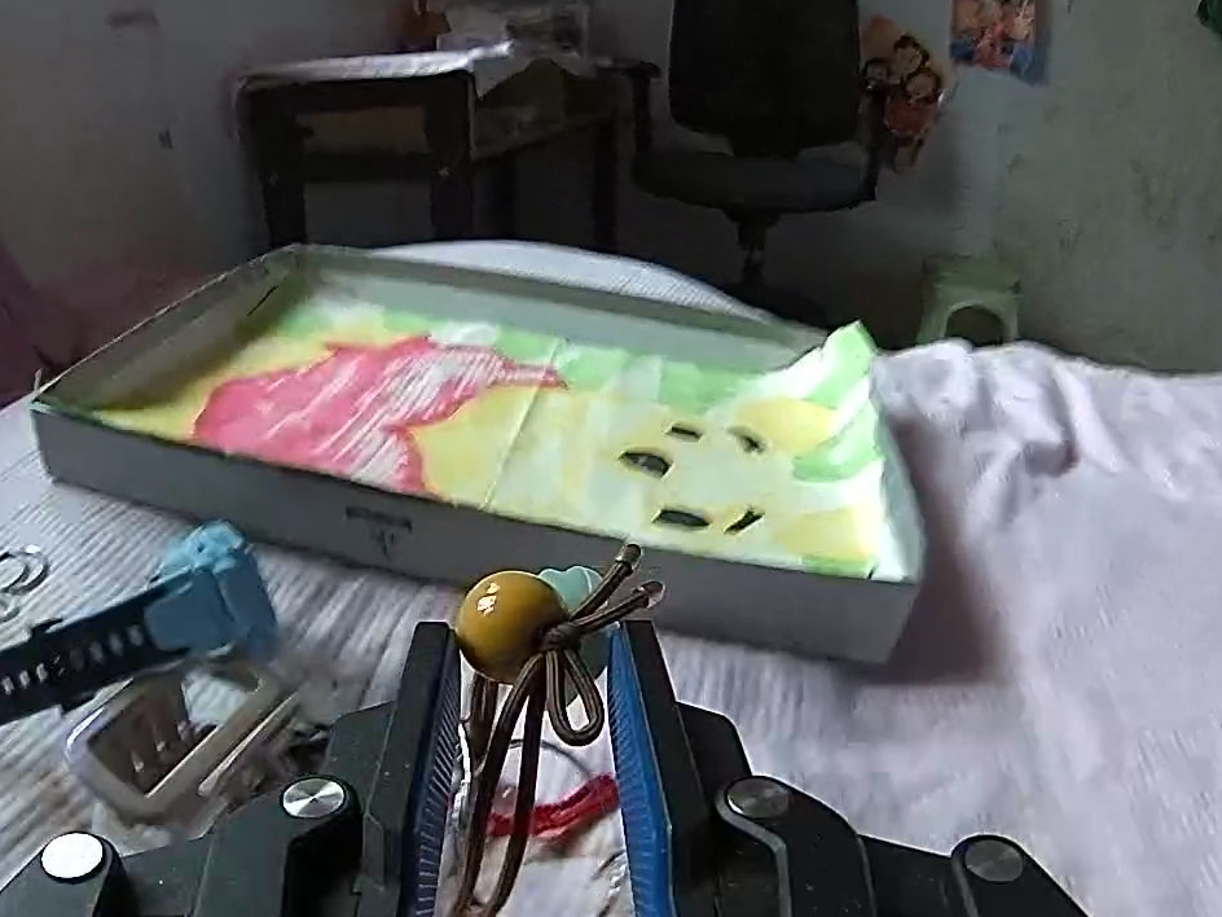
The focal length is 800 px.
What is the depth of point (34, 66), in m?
0.754
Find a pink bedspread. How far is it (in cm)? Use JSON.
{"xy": [1138, 578], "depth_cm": 28.2}
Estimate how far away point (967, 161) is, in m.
1.820
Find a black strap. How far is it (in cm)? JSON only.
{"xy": [60, 666], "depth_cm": 17.4}
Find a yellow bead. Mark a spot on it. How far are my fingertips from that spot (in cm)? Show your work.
Where the fingertips would meet: at (528, 662), depth ≈ 12.9 cm
Yellow bead: at (513, 608), depth ≈ 12.4 cm
Ahead = object depth - fingertip depth = 12.4 - 12.9 = -0.5 cm
Right of the fingertips ≈ -0.3 cm
Down from the fingertips ≈ -1.1 cm
Total distance = sqrt(ahead^2 + right^2 + down^2) = sqrt((-0.5)^2 + (-0.3)^2 + (-1.1)^2) = 1.2 cm
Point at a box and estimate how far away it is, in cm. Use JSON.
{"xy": [814, 613], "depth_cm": 24.2}
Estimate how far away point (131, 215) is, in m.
0.969
